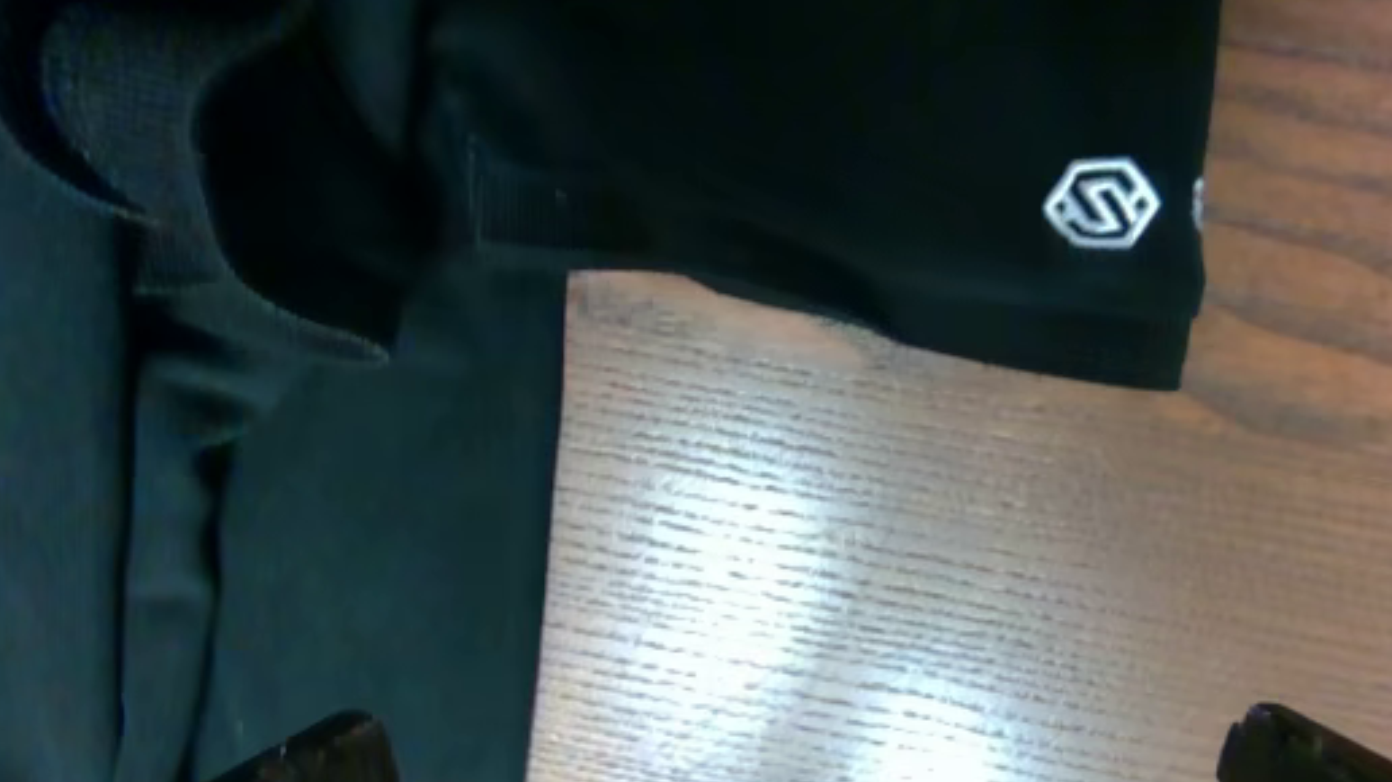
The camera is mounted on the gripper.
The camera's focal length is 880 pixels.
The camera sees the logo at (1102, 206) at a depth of 0.159 m.
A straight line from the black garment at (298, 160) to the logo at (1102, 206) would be 0.131 m long.
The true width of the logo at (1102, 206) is 0.018 m.
